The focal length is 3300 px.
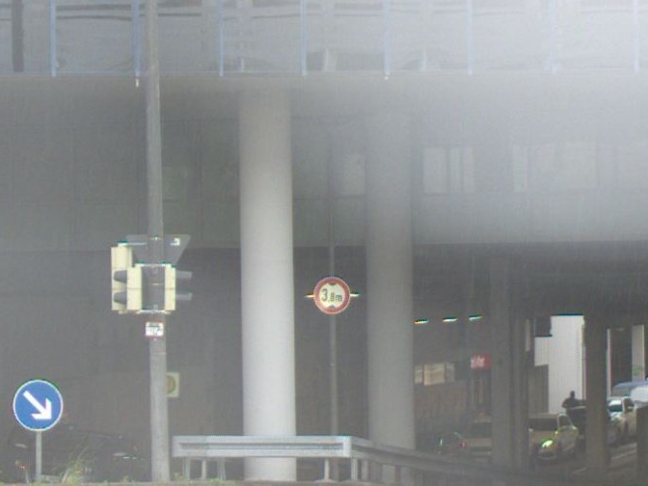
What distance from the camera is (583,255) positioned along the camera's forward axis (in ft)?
222

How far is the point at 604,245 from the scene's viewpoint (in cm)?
6745

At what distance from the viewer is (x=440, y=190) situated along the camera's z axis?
57.9 m

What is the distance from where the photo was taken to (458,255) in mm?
68250

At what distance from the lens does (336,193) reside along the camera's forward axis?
193 feet

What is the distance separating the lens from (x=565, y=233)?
57678 mm

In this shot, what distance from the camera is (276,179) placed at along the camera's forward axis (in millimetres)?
50240
